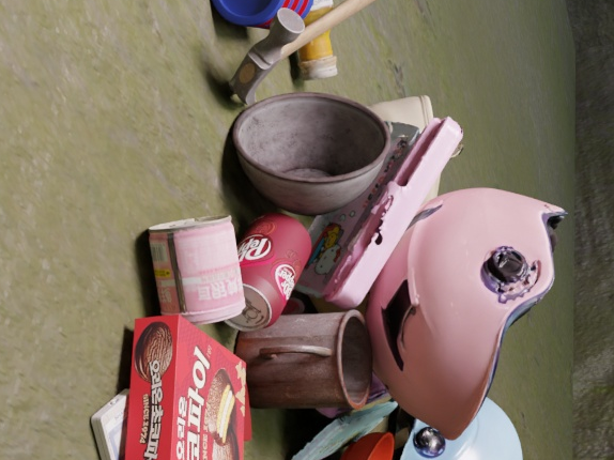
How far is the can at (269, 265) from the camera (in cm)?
88.1
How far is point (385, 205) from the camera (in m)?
0.919
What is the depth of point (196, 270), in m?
0.731
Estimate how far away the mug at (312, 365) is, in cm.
89.1
